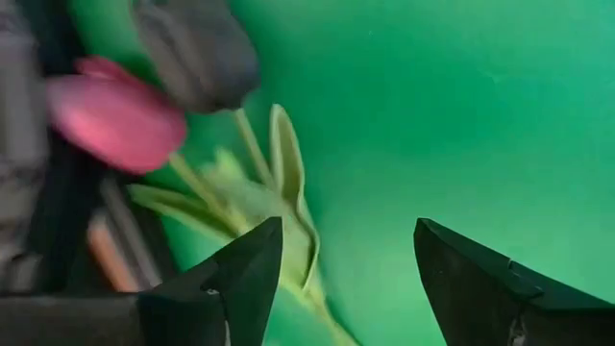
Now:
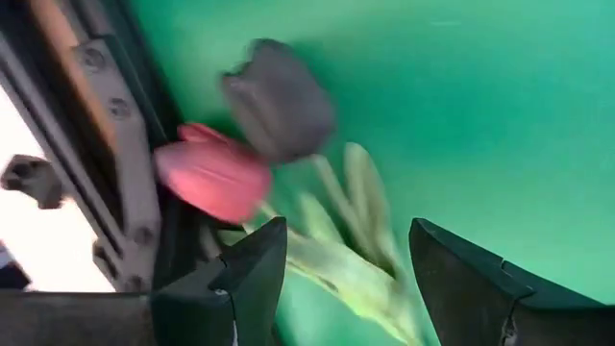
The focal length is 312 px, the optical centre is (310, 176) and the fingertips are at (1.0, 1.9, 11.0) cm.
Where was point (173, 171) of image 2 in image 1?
[69, 106]
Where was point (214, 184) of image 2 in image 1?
[119, 128]
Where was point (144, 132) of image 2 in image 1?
[35, 55]
